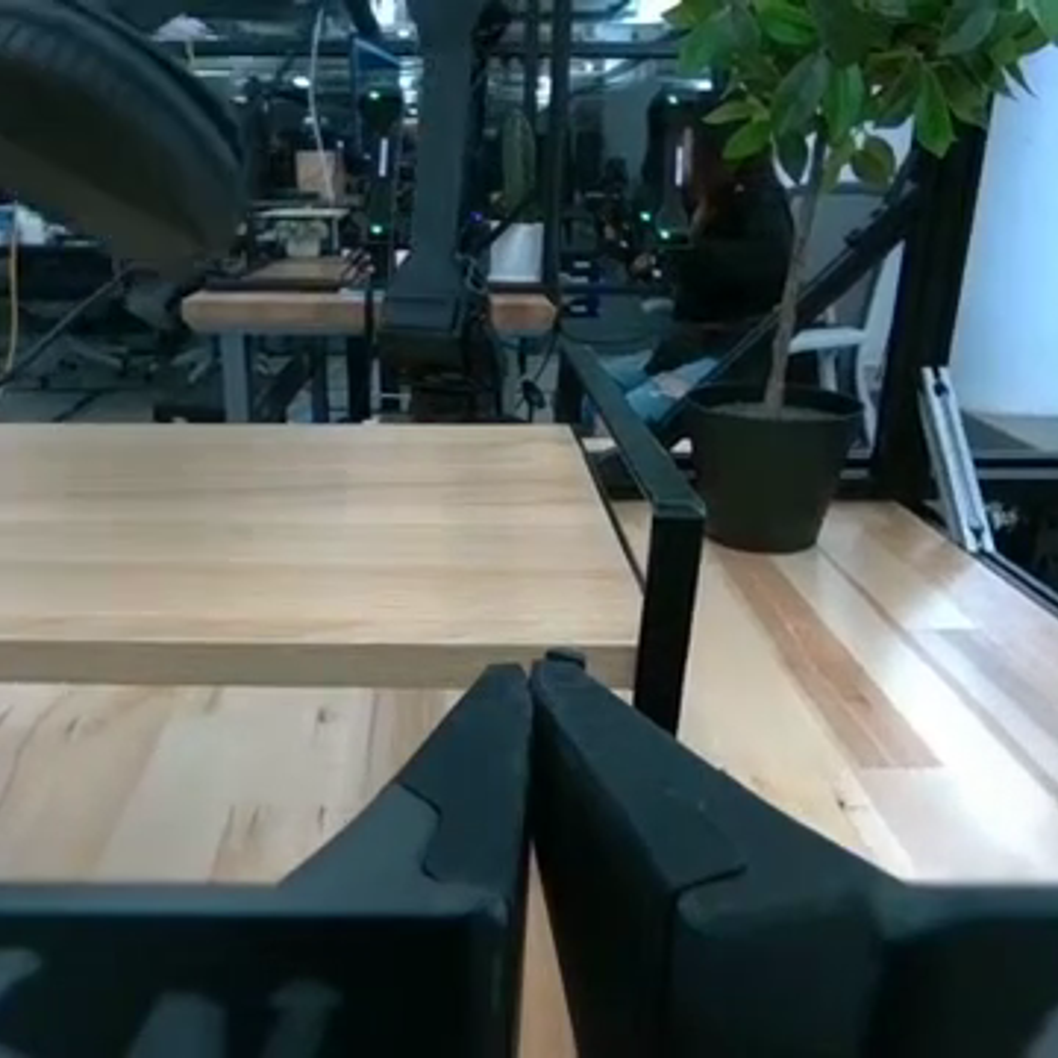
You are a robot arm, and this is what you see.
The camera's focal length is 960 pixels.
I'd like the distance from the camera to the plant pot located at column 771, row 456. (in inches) It's roughly 24.4 in from the lens.
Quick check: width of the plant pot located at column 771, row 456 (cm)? Best guess: 9.4 cm.
